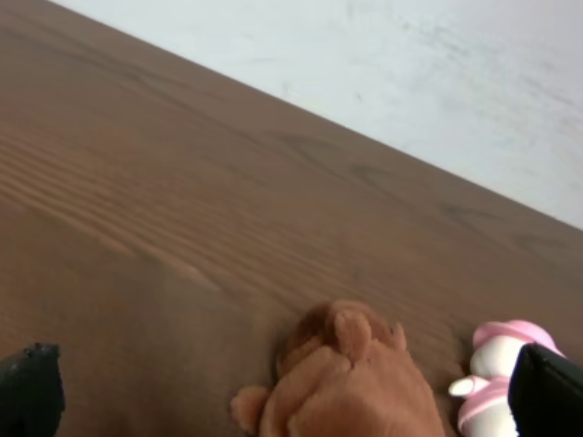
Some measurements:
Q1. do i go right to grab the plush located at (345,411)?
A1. Yes

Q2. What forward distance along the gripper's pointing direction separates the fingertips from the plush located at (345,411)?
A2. Roughly 5.7 cm

